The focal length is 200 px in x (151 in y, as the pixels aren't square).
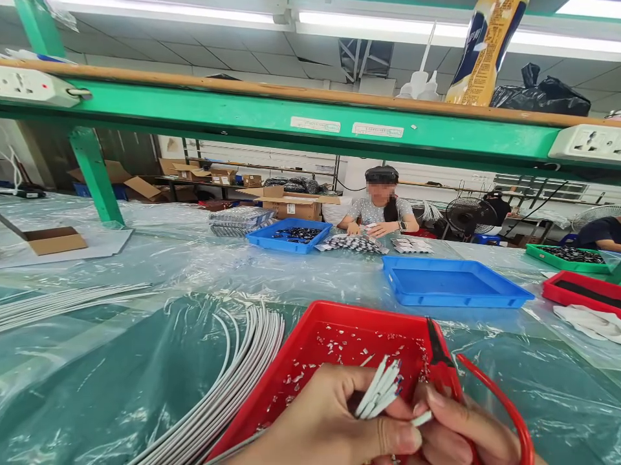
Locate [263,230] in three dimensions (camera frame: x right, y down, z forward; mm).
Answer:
(-193, -12, 962)

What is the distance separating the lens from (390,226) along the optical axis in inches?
30.09

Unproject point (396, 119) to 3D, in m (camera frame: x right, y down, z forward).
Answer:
(0.125, -0.218, 0.271)

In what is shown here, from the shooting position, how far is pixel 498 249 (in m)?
0.903

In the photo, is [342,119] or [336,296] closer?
[342,119]

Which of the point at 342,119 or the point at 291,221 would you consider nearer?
the point at 342,119

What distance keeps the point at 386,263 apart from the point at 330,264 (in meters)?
0.188

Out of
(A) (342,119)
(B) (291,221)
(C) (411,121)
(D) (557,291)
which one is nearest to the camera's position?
(C) (411,121)

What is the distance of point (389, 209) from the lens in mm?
1145

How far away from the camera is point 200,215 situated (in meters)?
1.212

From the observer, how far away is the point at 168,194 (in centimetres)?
371.2

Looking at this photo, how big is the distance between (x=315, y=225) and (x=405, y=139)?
0.820 metres

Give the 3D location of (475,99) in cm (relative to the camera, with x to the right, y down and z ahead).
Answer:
(23.0, -25.0, 23.7)

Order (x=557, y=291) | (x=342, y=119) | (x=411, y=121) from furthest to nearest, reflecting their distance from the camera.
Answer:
1. (x=557, y=291)
2. (x=342, y=119)
3. (x=411, y=121)

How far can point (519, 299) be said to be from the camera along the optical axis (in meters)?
0.417

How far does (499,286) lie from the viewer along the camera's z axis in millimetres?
516

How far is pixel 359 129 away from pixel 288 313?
1.574ft

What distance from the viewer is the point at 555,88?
0.237 m

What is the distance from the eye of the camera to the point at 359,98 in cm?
26.4

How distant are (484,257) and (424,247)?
291mm

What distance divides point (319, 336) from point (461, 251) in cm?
82.9

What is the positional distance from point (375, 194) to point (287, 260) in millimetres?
708
